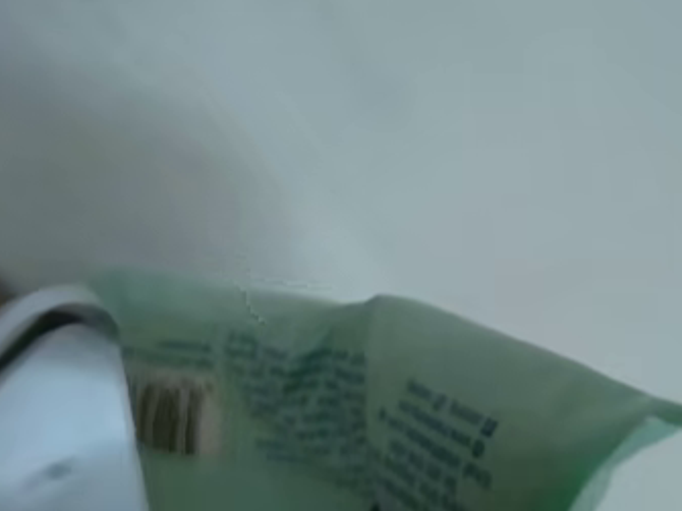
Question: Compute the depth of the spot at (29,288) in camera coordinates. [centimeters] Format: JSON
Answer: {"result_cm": 30.9}

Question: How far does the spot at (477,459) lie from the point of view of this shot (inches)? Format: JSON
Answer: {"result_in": 2.7}

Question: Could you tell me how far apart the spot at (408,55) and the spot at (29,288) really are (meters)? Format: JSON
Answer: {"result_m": 0.205}

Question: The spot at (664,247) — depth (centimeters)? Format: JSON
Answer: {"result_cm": 18.1}

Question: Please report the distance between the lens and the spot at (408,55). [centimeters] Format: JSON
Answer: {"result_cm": 18.9}

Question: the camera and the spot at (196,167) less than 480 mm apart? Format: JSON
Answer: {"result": true}

